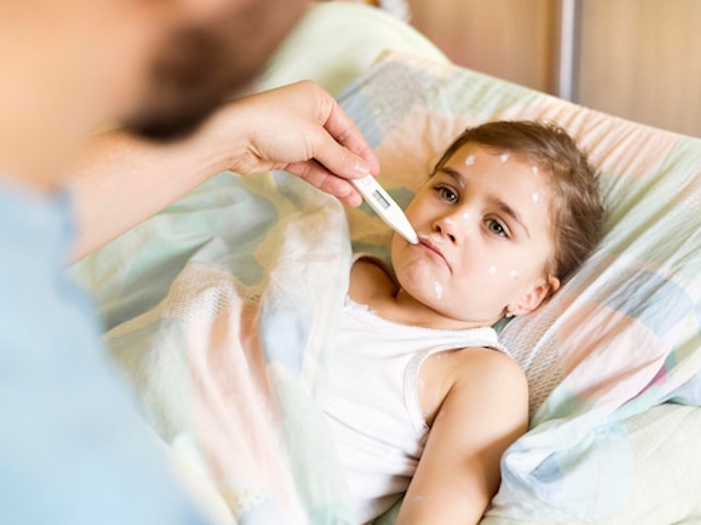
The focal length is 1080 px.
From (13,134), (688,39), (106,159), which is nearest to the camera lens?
(13,134)

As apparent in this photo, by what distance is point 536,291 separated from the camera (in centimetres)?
144

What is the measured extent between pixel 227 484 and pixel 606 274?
585mm

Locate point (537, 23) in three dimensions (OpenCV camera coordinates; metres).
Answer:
(0.38, -0.48, 2.18)

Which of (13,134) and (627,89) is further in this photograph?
(627,89)

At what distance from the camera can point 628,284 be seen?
55.0 inches

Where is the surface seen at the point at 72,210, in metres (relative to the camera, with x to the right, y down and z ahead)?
(-0.13, -0.02, 0.49)

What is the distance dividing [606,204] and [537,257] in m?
0.19

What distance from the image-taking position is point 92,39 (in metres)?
0.46

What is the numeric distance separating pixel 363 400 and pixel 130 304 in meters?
0.38

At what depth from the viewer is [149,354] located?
1268mm

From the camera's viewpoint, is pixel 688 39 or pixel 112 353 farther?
pixel 688 39

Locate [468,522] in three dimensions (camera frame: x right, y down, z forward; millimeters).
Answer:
(131, 287, 1197)

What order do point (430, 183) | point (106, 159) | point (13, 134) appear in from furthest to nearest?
point (430, 183) > point (106, 159) > point (13, 134)

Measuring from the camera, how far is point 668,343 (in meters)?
1.31

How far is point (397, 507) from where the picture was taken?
1.30 meters

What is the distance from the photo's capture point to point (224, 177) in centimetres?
169

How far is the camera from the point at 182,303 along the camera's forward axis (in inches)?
53.6

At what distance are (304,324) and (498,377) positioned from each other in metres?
0.24

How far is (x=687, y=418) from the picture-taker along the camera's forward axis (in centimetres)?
132

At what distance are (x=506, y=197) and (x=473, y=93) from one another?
15.8 inches

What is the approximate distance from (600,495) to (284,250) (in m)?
0.51

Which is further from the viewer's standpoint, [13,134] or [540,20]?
[540,20]
